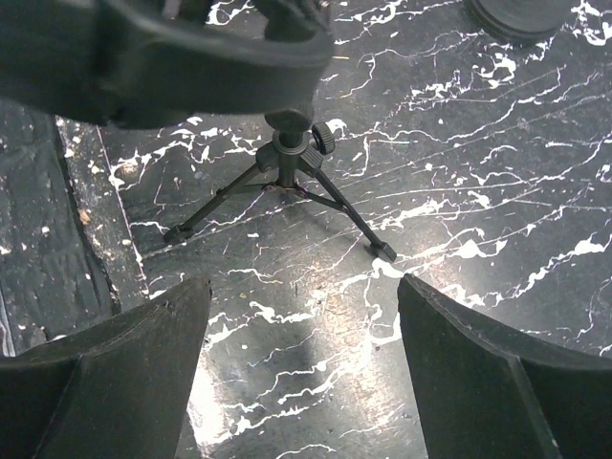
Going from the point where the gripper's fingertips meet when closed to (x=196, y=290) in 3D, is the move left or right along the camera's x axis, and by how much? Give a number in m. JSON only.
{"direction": "left", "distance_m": 0.037}

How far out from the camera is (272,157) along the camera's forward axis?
237 mm

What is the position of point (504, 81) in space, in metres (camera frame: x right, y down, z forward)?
(0.194, -0.149, 0.365)

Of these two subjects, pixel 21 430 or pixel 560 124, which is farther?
pixel 560 124

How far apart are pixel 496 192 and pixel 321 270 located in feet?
0.569

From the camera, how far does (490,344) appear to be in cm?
7.9

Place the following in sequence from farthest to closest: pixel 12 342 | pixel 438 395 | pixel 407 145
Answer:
pixel 407 145 → pixel 12 342 → pixel 438 395

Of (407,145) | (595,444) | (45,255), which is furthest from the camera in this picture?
(407,145)

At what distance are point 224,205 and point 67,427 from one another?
25.5 cm

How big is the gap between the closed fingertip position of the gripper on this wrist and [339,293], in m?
0.154

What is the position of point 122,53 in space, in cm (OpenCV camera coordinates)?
(-3.7, -3.6, 7.5)

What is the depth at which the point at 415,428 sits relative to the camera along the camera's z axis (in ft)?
0.906

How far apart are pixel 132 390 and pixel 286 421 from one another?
0.702 feet

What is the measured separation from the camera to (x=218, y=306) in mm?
288

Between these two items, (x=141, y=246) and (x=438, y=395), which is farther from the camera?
(x=141, y=246)

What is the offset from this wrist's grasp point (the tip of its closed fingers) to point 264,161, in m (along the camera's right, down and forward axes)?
(-0.025, -0.065, 0.088)

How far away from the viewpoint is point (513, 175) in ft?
1.110

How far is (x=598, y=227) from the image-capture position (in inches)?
13.07

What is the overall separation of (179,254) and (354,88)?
216mm

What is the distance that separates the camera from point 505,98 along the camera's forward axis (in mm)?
359

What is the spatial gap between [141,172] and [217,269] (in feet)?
0.344

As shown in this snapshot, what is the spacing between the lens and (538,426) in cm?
6.0

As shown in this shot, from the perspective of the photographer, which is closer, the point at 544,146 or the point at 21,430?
the point at 21,430

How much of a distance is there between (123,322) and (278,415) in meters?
0.211

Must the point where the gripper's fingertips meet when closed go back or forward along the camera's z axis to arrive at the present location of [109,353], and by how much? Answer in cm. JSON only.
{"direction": "back", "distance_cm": 7.5}

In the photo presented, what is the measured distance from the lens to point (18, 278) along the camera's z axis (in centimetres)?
28.2

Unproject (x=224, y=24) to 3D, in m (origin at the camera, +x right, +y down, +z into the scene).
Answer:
(-0.079, -0.200, 0.355)
